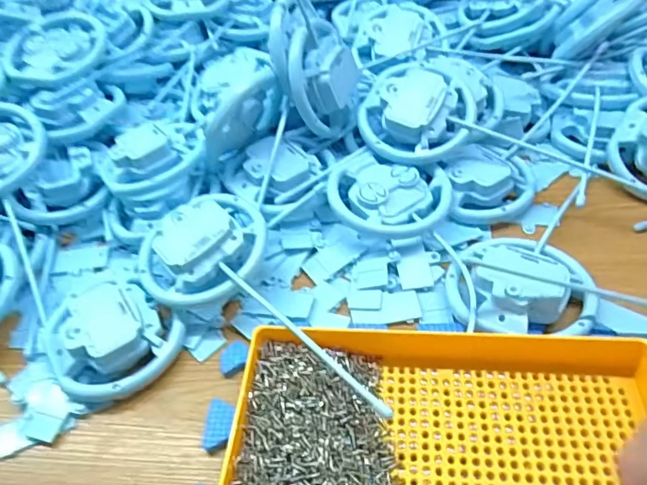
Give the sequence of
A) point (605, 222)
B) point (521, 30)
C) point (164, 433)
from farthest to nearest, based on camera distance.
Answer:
1. point (521, 30)
2. point (605, 222)
3. point (164, 433)

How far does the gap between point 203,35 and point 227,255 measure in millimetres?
373

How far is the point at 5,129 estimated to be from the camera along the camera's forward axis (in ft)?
1.61

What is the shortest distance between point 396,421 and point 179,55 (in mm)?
498

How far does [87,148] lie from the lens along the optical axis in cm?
50.2

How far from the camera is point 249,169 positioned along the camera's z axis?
1.486 feet

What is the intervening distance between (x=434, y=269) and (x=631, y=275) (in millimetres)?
153

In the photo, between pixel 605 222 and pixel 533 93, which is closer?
pixel 605 222

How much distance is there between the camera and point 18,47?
1.833 ft

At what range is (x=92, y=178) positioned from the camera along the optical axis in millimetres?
493

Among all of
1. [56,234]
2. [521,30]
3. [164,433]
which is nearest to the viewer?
[164,433]

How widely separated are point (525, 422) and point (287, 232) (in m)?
0.24

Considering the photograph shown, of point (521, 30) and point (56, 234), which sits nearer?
point (56, 234)

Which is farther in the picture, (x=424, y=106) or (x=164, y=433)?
(x=424, y=106)

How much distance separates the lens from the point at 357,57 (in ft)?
1.85

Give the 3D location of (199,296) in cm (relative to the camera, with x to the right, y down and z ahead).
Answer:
(-9.4, 4.1, 38.2)

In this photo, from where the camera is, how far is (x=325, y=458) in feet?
0.94

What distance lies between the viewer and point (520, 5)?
557mm

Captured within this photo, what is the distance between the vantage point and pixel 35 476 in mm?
335

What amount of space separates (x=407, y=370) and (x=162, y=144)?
29.3 cm

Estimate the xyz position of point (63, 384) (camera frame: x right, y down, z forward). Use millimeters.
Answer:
(-182, 99, 354)

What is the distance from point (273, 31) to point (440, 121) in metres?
0.17

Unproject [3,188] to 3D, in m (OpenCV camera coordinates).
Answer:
(-0.294, -0.050, 0.465)
